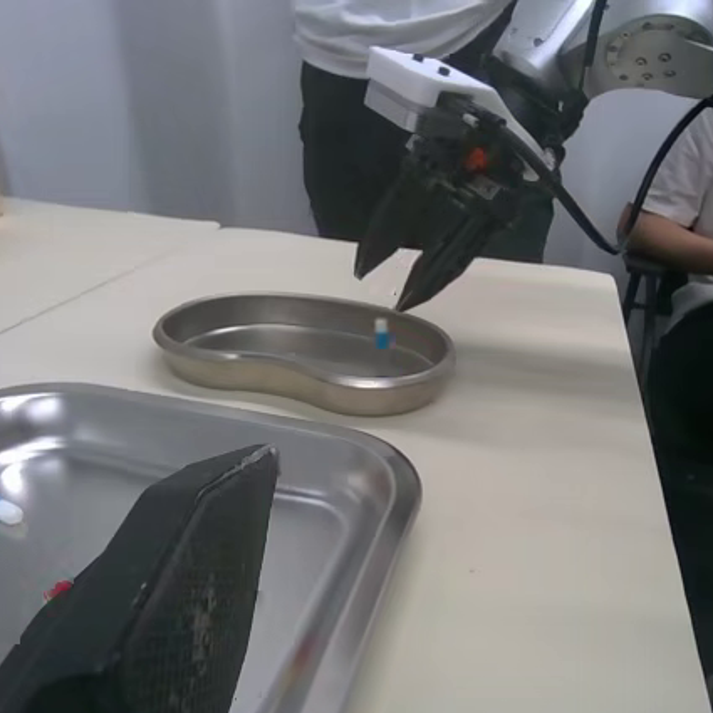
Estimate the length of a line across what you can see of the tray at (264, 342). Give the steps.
Physical size: about 17.4 cm
Opposite edges: (158, 323), (450, 376)
Apparent size = sqrt((450 - 158)^2 + (376 - 323)^2) = 297 px
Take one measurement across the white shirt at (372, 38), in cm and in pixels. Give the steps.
Physical size: about 22.5 cm
Opposite edges: (297, 38), (473, 38)
Apparent size = 473 - 297 = 176 px
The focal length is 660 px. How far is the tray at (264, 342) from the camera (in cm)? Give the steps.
Depth = focal length * physical size / apparent size = 660 * 17.4 / 297 = 38.7 cm
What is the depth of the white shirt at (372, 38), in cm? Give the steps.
Depth = focal length * physical size / apparent size = 660 * 22.5 / 176 = 84.4 cm
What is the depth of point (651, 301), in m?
1.168
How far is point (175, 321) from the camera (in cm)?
39.5
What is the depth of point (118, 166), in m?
0.898
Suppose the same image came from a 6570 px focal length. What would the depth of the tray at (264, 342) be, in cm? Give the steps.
Depth = focal length * physical size / apparent size = 6570 * 17.4 / 297 = 384.9 cm
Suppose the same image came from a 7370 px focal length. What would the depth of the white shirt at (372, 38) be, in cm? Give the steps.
Depth = focal length * physical size / apparent size = 7370 * 22.5 / 176 = 942.2 cm
